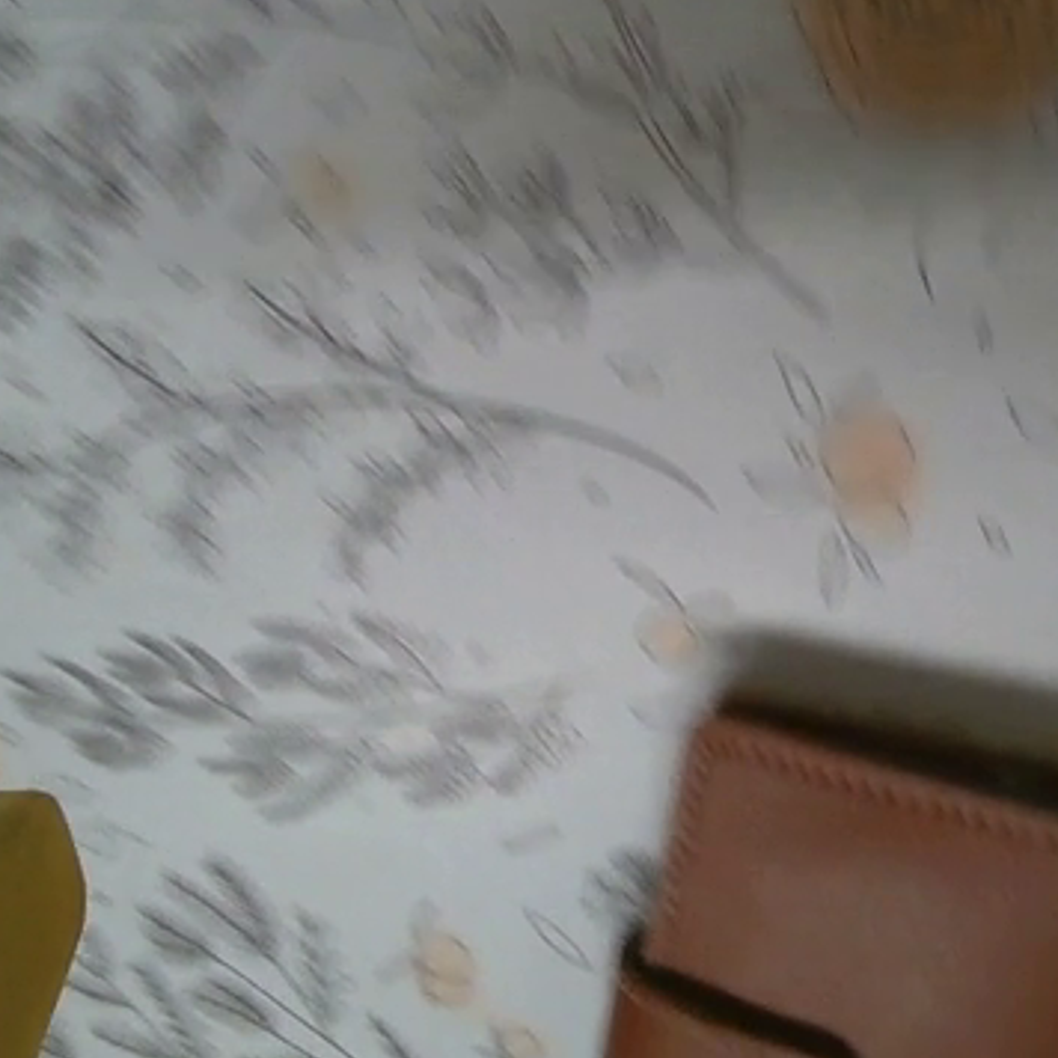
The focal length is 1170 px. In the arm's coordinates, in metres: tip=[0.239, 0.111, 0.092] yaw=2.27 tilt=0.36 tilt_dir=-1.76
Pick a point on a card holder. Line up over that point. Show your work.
Card holder: pixel (896, 928)
Where the gripper would land: (768, 543)
Error right in the picture ~ 0.020 m
Error up in the picture ~ -0.049 m
Picture right, in the arm's axes = (cos(yaw), sin(yaw)) = (cos(2.27), sin(2.27)) = (-0.644, 0.765)
Picture up, in the arm's axes = (-sin(yaw), cos(yaw)) = (-0.765, -0.644)
Move = error right * picture right + error up * picture up = 0.020 * (-0.644, 0.765) + (-0.049) * (-0.765, -0.644) = (0.025, 0.047) m
New position = tip + move = (0.239, 0.111) + (0.025, 0.047) = (0.264, 0.158) m
Length of the move = sqrt(0.025**2 + 0.047**2) = 0.053 m
Lined up already (within 0.02 m)? 0.053 >= 0.02, so no
